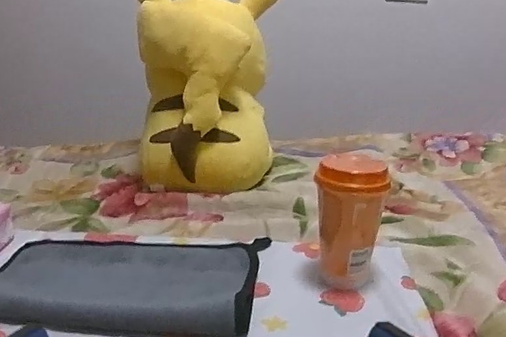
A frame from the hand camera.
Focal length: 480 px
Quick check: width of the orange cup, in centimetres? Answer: 6.5 centimeters
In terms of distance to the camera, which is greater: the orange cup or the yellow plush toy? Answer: the yellow plush toy
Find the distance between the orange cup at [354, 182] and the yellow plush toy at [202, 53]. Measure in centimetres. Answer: 39.4 centimeters
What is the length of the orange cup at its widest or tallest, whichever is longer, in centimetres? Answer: 14.7 centimeters
